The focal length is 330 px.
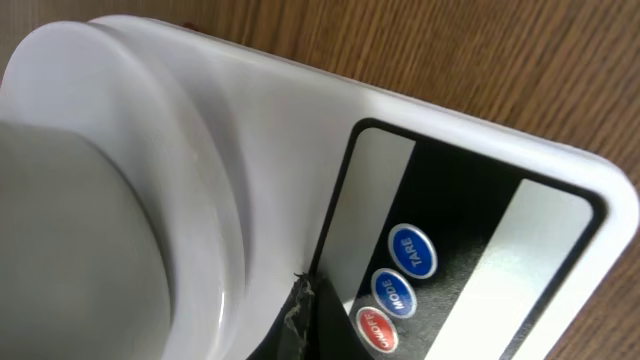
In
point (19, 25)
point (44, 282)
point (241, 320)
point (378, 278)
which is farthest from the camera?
point (19, 25)

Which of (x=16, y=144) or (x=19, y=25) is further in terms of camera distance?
(x=19, y=25)

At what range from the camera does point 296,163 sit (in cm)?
8.9

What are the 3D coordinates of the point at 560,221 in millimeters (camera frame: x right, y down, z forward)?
(51, 9, 68)

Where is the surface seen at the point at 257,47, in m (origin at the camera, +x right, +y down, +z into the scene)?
(-0.022, -0.047, 0.114)

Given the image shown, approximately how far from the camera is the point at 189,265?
3.79 inches

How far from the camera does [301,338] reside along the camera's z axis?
0.064 metres

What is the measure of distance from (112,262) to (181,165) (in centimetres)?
3.1

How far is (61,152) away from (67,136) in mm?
13

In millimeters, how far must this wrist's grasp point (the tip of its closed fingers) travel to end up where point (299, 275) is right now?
8

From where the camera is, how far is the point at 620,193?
0.063 m

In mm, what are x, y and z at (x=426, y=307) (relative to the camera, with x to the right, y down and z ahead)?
(28, 33, 85)

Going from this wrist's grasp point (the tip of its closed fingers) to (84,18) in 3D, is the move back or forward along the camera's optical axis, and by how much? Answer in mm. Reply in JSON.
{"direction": "forward", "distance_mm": 65}

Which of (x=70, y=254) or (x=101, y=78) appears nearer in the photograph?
(x=70, y=254)

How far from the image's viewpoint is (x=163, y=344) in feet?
0.329

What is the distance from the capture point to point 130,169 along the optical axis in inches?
3.92

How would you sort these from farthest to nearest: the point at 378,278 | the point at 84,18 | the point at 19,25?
the point at 19,25, the point at 84,18, the point at 378,278

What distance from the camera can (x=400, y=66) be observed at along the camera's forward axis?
0.092 m

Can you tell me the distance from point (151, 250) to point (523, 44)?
114 mm

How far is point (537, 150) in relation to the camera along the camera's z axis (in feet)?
0.219

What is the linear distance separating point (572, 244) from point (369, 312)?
2.05 inches

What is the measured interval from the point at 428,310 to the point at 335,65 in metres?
0.076

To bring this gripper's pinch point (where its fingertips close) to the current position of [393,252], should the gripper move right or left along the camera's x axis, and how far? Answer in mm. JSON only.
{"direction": "right", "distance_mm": 20}

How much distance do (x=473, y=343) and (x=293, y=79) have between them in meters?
0.082

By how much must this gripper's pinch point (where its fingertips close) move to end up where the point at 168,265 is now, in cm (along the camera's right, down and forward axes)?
(-4.6, -0.8, 0.4)

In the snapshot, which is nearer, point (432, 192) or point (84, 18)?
point (432, 192)

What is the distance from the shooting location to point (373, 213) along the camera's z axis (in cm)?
8.4
